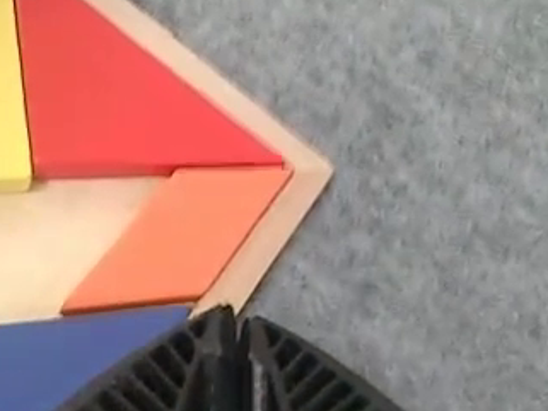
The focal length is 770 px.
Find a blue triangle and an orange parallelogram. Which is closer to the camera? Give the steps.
Blue triangle: pixel (28, 360), depth ~ 17.0 cm
Orange parallelogram: pixel (185, 237), depth ~ 19.8 cm
Compare the depths: 17.0 < 19.8
Answer: blue triangle
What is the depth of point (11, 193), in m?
0.19
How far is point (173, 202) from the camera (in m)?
0.20
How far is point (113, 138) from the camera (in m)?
0.20
